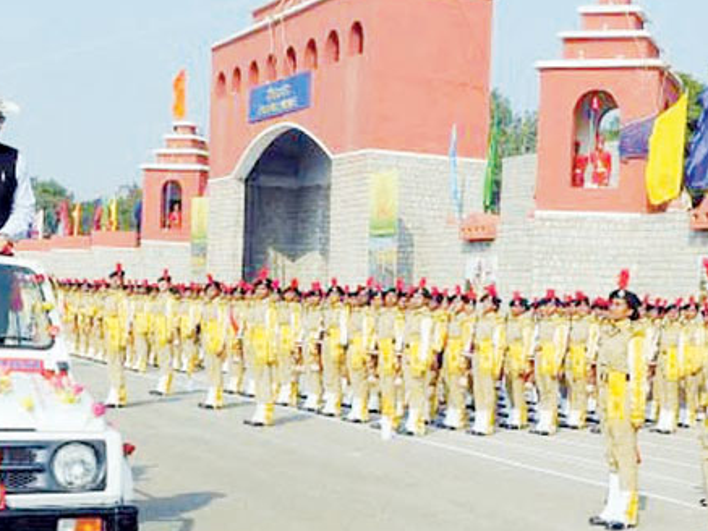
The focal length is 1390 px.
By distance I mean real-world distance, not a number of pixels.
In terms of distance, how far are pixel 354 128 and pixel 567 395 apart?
53.4ft

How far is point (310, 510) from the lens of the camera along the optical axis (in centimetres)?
1084

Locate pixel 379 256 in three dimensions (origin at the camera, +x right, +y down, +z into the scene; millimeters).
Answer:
(625, -215, 33463)

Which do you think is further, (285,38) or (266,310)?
(285,38)

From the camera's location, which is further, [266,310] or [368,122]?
[368,122]

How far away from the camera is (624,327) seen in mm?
10909

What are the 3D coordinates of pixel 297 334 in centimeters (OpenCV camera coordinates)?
(-81, 99, 1999)

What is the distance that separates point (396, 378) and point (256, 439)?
3098mm

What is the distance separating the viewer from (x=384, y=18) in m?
34.0

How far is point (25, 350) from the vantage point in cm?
745

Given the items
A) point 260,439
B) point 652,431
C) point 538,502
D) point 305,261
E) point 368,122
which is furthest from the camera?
point 305,261

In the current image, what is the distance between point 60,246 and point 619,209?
123 feet

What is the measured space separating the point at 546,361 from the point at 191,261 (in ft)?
88.6

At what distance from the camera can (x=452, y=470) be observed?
13937 mm

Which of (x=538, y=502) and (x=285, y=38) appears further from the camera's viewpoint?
(x=285, y=38)

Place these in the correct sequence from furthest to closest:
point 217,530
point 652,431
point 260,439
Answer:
point 652,431 → point 260,439 → point 217,530

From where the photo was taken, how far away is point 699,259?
25208mm

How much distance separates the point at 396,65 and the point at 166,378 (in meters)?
13.2

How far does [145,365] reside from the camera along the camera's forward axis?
96.7 ft

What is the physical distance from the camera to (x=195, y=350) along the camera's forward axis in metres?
27.7

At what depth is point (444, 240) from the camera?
33.3 meters

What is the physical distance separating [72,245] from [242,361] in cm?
3740

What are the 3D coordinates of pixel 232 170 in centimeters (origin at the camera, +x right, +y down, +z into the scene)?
(-368, -287, 4218)
